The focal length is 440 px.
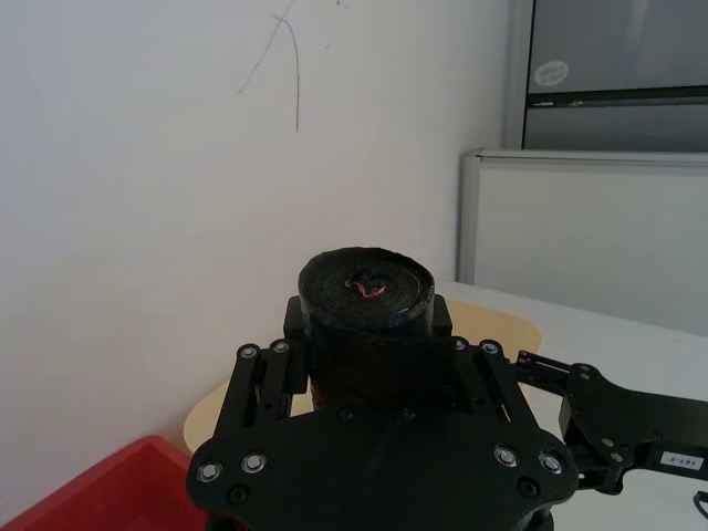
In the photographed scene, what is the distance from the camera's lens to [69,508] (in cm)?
32.7

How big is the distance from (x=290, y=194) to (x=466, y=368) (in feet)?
1.125

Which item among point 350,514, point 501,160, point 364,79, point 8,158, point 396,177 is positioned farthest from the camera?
point 501,160

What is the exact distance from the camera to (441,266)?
88.1cm

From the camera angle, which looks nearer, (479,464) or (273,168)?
(479,464)

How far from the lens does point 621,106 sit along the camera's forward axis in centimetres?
95.0

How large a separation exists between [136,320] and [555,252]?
72.9 centimetres

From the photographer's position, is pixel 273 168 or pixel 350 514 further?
pixel 273 168

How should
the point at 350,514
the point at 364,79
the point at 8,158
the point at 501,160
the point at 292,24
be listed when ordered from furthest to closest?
the point at 501,160 > the point at 364,79 > the point at 292,24 > the point at 8,158 > the point at 350,514

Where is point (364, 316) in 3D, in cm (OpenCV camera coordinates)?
(0.3, 1.9, 14.3)

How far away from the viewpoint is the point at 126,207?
321 millimetres

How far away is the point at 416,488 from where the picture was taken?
102 millimetres

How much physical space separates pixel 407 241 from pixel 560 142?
56.5 cm

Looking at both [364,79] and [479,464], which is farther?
[364,79]

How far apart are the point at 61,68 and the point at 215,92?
11.1 centimetres

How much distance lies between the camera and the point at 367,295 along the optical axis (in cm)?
15.2

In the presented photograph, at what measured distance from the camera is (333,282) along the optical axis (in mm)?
157

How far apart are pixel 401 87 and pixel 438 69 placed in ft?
0.389

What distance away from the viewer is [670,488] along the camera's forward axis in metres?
0.425

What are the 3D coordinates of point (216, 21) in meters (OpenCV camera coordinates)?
(-0.107, -0.182, 0.332)

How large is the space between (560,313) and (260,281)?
1.771ft

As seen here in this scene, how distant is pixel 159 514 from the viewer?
37.4 cm

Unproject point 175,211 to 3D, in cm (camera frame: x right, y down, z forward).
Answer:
(-14.7, -3.8, 35.5)
